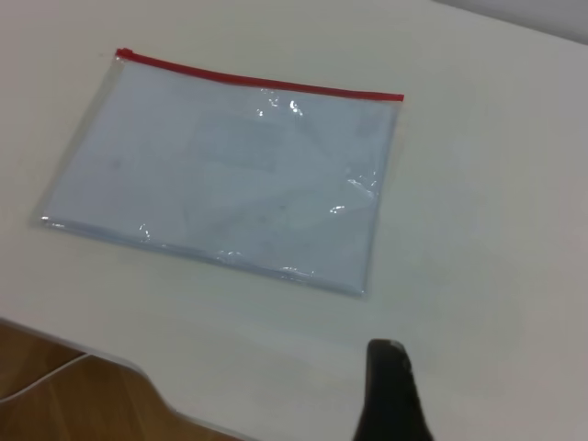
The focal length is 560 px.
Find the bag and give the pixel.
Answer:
[231,175]

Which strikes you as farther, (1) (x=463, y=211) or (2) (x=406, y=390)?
(1) (x=463, y=211)

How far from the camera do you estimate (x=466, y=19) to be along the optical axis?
703 millimetres

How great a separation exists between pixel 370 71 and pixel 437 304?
11.38 inches

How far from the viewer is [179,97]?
1.976 feet

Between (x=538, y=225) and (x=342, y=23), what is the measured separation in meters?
0.33

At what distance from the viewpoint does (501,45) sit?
26.88 inches

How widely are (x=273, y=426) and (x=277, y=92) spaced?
0.35m

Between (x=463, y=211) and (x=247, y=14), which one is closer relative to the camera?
(x=463, y=211)

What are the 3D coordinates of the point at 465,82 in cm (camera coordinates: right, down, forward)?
(20.2, -16.4, 64.6)

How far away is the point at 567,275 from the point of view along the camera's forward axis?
52.6 cm

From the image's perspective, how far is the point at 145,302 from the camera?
1.585ft

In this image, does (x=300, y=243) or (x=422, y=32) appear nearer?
(x=300, y=243)

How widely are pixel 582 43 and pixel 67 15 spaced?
0.66 meters

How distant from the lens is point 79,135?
0.57 m

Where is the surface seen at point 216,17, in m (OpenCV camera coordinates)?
(-0.086, -0.247, 0.670)

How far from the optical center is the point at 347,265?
0.51 m

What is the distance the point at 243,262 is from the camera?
0.51 meters
